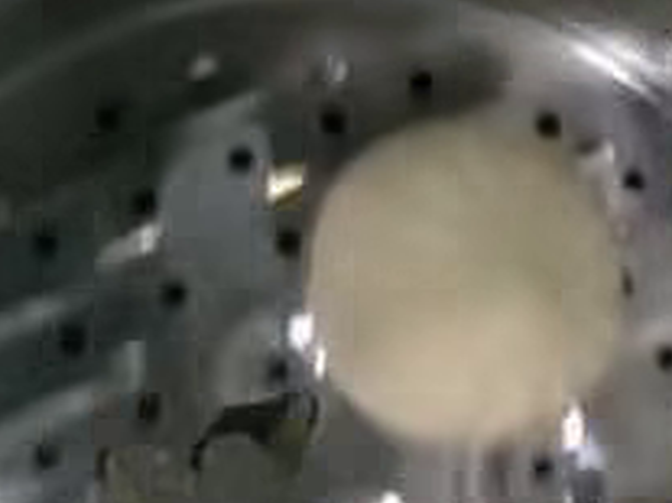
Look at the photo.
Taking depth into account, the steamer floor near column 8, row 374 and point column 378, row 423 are 8.7 cm apart.
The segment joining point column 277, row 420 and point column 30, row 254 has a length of 8.7 cm.
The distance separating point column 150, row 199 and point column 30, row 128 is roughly 3.2 cm.
